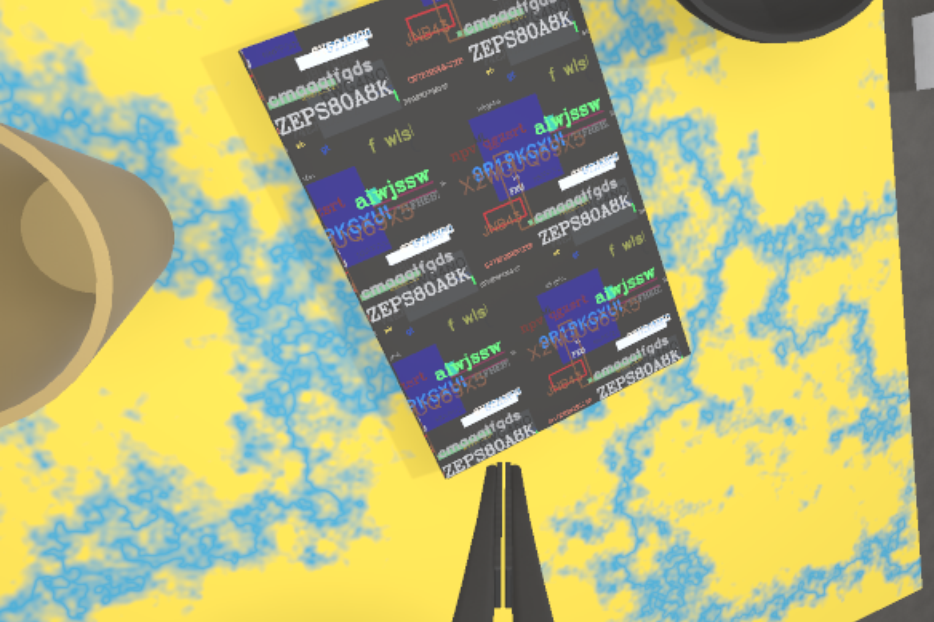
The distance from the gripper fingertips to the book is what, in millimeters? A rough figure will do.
around 127 mm
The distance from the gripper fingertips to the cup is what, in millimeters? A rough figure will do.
around 174 mm
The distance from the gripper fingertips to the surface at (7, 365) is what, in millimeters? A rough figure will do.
around 129 mm
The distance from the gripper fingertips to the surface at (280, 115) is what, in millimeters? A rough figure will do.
around 150 mm
